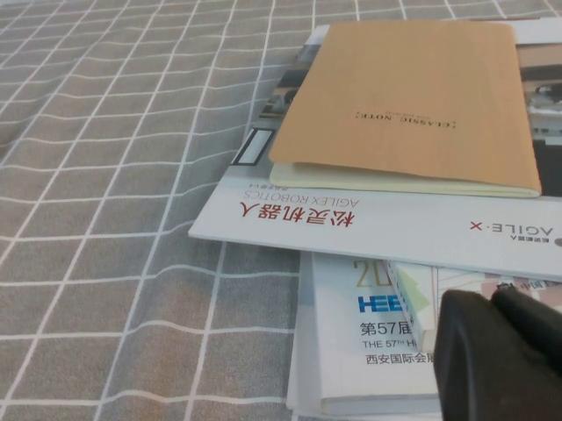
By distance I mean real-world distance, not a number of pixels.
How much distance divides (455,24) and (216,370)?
30.9 cm

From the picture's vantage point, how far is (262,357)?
26.3 cm

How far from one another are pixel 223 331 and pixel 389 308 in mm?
86

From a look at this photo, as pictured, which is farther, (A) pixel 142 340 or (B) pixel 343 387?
(A) pixel 142 340

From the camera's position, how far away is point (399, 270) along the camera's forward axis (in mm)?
252

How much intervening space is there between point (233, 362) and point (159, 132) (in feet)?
0.796

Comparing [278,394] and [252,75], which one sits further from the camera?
[252,75]

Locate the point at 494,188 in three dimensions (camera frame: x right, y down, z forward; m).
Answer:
(0.109, -0.015, 0.267)

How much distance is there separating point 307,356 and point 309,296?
3.5 centimetres

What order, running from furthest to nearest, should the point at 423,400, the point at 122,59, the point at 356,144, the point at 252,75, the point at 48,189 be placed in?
the point at 122,59 > the point at 252,75 > the point at 48,189 > the point at 356,144 > the point at 423,400

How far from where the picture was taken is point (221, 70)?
20.44 inches

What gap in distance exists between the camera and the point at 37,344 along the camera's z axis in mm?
290

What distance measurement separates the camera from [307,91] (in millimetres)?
350

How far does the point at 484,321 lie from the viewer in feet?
0.319

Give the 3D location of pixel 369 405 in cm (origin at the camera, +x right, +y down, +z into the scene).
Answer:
(4.0, 8.0, 22.7)

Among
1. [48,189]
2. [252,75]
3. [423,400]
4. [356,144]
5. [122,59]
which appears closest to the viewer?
[423,400]

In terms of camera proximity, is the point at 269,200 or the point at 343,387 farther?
the point at 269,200

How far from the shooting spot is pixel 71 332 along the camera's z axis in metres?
0.293

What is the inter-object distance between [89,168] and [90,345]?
177 mm

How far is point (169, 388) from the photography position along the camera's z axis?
257mm

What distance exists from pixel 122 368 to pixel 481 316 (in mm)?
213

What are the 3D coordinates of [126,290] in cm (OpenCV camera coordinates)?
(-8.7, 4.3, 31.1)

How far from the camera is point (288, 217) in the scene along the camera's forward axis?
0.285 m
